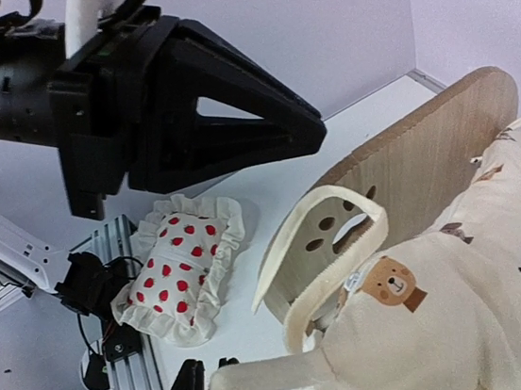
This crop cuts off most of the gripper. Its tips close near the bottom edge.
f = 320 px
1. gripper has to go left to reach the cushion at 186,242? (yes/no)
Yes
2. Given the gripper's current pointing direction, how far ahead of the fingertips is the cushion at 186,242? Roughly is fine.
The cushion at 186,242 is 0.37 metres ahead.
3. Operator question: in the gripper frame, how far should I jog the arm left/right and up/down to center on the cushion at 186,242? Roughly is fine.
Shift 0.04 metres to the left and 0.19 metres down.
